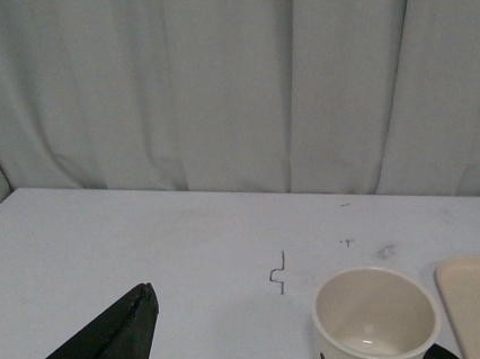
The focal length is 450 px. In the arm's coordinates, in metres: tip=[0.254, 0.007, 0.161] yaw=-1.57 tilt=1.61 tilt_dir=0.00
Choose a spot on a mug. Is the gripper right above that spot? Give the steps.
Mug: pixel (375, 319)
Going straight down, the gripper lands: below the image
Offset right in the image ≈ 0.073 m
Offset up in the image ≈ 0.218 m
Image right, in the arm's axes = (cos(yaw), sin(yaw)) = (cos(-1.57), sin(-1.57)) = (0.001, -1.000)
Image up, in the arm's axes = (-sin(yaw), cos(yaw)) = (1.000, 0.001)
Move = offset right · image right + offset up · image up = 0.073 · (0.001, -1.000) + 0.218 · (1.000, 0.001) = (0.218, -0.073) m
Target = tip + move = (0.254, 0.007) + (0.218, -0.073) = (0.472, -0.066) m
Length of the move = √(0.218² + (-0.073)²) = 0.230 m
Lined up (within 0.02 m)? 0.230 ≥ 0.02, so no
